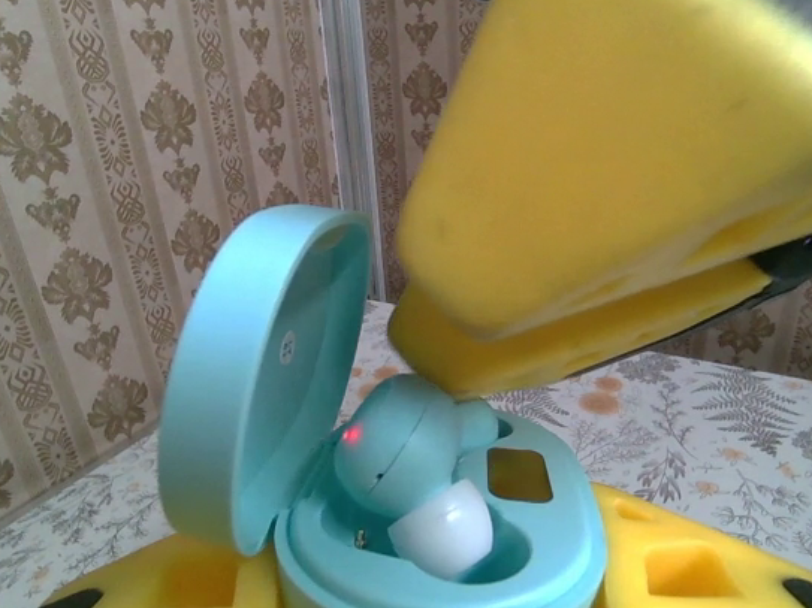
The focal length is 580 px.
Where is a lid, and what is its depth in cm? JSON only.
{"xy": [275, 299], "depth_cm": 5.3}
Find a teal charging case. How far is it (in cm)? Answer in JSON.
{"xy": [335, 560], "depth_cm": 5.8}
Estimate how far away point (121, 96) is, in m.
0.556
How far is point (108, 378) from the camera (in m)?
0.590
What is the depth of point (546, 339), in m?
0.086
